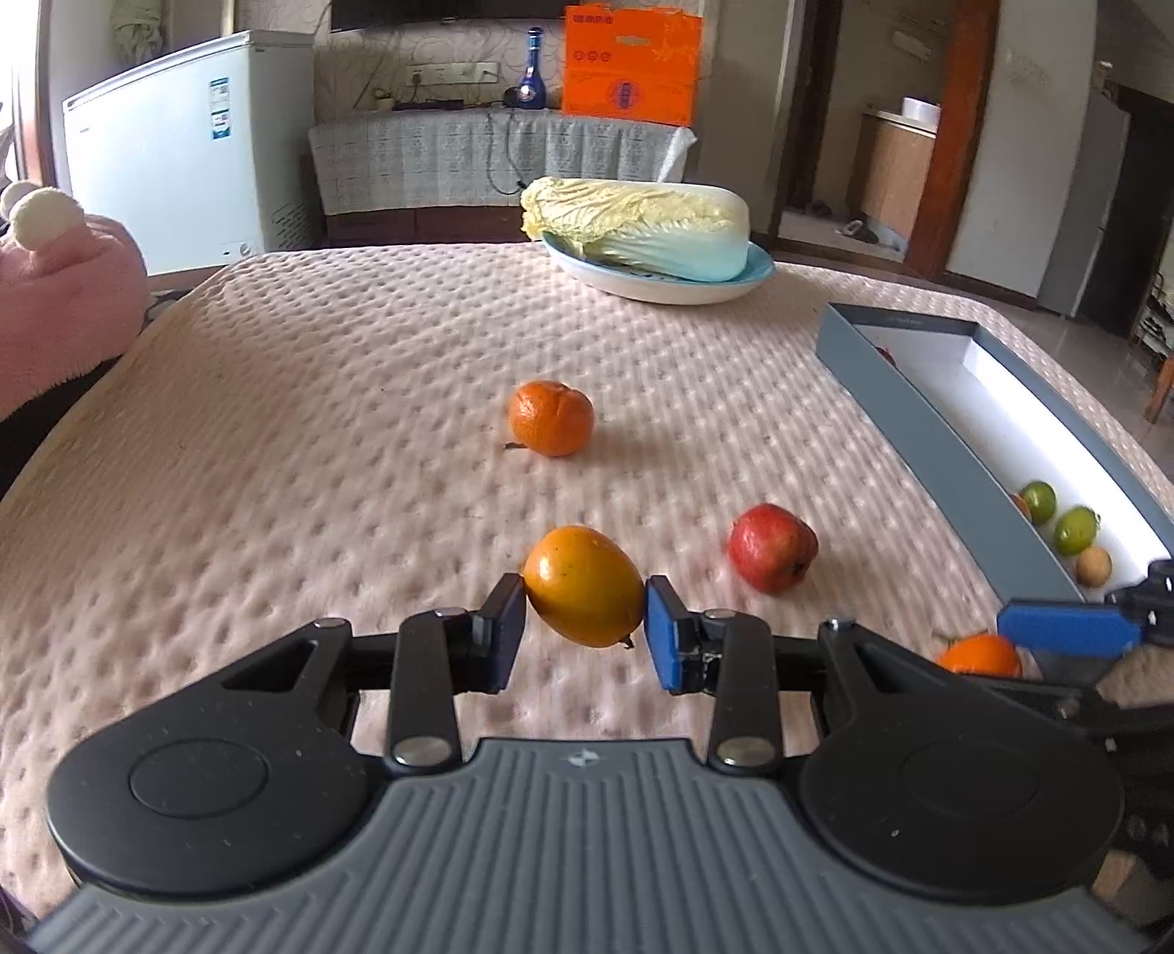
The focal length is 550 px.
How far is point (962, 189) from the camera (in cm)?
193.7
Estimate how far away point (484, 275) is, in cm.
44.3
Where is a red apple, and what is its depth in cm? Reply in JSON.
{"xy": [770, 547], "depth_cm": 19.8}
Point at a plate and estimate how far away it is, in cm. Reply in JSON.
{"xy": [660, 290], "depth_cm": 39.0}
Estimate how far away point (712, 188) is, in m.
0.419
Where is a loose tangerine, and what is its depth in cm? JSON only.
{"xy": [552, 417], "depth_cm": 25.0}
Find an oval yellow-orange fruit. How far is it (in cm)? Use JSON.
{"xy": [583, 585], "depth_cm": 14.2}
